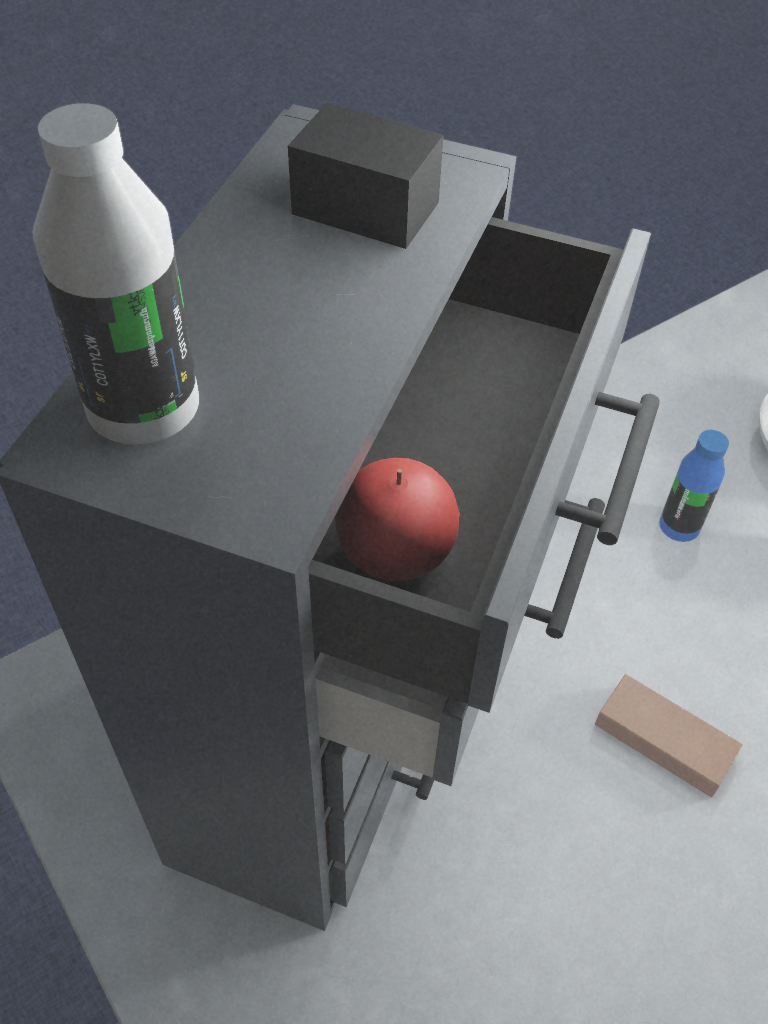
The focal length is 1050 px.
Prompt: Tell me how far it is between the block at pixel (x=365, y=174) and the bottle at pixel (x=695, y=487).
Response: The distance from the block at pixel (x=365, y=174) to the bottle at pixel (x=695, y=487) is 0.618 m.

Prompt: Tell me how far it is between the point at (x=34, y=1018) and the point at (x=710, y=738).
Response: The distance from the point at (x=34, y=1018) to the point at (x=710, y=738) is 1.252 m.

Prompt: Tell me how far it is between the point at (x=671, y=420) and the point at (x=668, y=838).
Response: The distance from the point at (x=671, y=420) to the point at (x=668, y=838) is 0.520 m.

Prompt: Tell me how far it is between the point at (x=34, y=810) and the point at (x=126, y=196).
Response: The distance from the point at (x=34, y=810) to the point at (x=126, y=196) is 0.692 m.

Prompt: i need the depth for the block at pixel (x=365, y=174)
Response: The distance between the lens and the block at pixel (x=365, y=174) is 0.578 m.

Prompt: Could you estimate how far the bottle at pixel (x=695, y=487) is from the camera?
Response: The camera is separated from the bottle at pixel (x=695, y=487) by 1.074 m.

